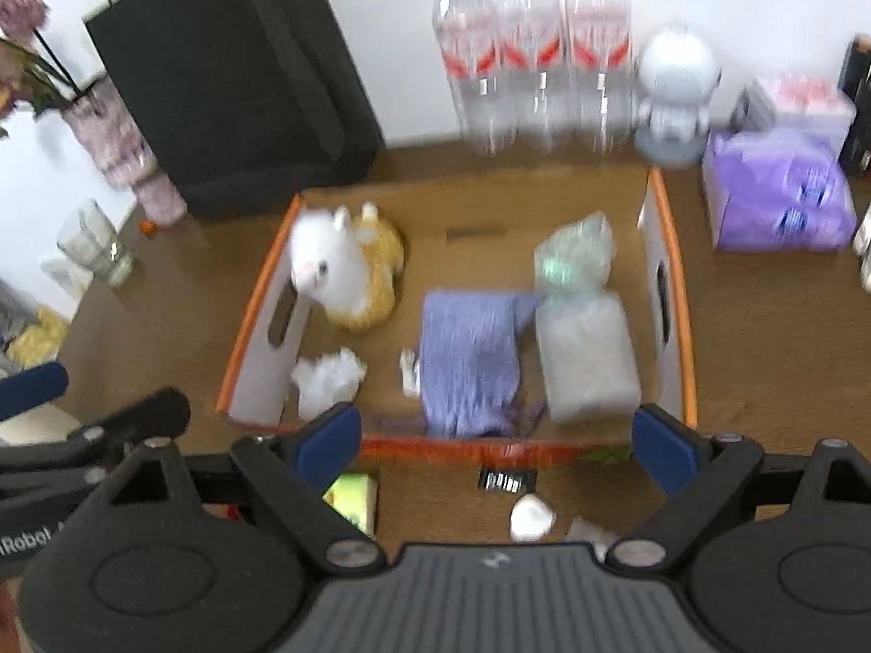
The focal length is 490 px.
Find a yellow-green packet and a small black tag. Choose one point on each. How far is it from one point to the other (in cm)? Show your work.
Yellow-green packet: pixel (354, 498), depth ≈ 30.9 cm
Small black tag: pixel (507, 478), depth ≈ 31.8 cm
Gap across the image ≈ 10.7 cm
Depth gap = 31.8 - 30.9 = 0.9 cm
Total distance = sqrt(gap across the image^2 + depth gap^2) = sqrt(10.7^2 + 0.9^2) = 10.7 cm
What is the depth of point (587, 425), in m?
0.330
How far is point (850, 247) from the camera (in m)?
0.374
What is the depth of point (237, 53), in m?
0.360
